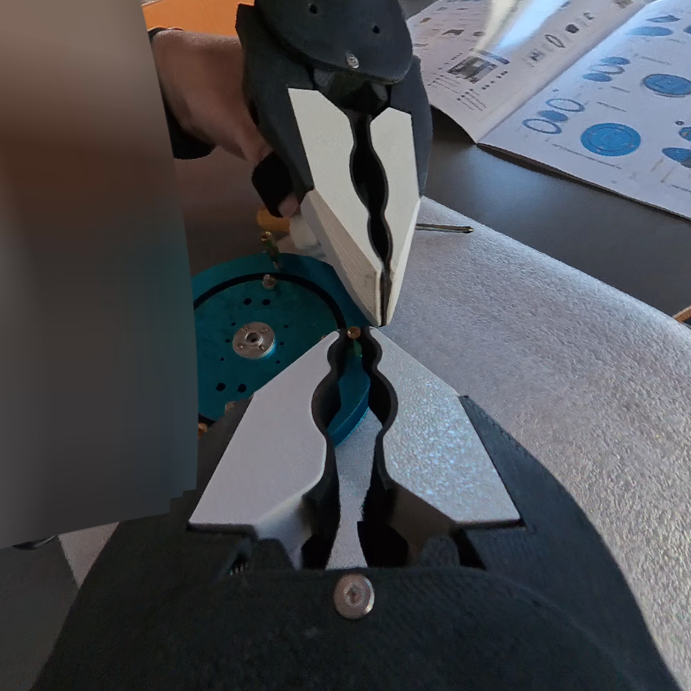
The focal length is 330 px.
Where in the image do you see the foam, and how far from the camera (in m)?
(564, 353), 0.164 m

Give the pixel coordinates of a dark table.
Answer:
[521, 190]

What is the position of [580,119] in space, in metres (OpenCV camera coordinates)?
(0.186, -0.176, 0.265)

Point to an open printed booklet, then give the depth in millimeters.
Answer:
[607, 74], 288 millimeters

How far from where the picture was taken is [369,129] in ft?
0.524

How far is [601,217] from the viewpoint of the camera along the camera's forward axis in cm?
21.3

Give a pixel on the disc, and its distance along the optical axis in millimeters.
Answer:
(280, 310), 174 millimeters

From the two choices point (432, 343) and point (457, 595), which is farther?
point (432, 343)

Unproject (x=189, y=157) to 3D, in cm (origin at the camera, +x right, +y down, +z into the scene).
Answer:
(-11.0, -13.1, 25.0)

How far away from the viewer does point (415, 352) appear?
0.578 feet

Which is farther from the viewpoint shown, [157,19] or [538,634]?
[157,19]

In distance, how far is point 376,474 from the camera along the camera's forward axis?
0.075 m

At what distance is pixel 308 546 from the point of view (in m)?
0.134

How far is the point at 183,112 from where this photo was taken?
21.2cm

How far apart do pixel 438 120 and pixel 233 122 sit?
0.198m

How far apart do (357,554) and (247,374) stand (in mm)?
91

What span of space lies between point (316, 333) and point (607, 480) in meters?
0.142

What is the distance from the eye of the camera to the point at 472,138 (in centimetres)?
27.7

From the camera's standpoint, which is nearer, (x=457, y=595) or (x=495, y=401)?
(x=457, y=595)

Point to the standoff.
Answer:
(353, 334)

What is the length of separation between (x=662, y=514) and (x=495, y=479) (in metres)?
0.115

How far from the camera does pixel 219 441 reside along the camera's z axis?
82 millimetres
